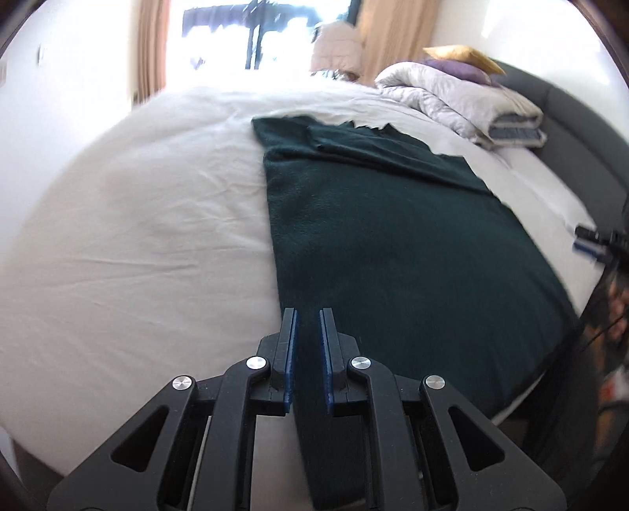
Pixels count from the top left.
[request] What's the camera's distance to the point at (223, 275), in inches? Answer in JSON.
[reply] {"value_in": 6.5}
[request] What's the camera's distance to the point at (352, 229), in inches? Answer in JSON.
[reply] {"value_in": 8.3}
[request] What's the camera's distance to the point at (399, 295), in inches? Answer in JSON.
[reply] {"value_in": 6.9}
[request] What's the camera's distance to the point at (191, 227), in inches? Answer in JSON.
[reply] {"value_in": 7.4}
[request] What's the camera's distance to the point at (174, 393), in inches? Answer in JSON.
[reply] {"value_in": 2.2}
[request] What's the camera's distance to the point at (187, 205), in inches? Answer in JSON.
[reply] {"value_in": 8.1}
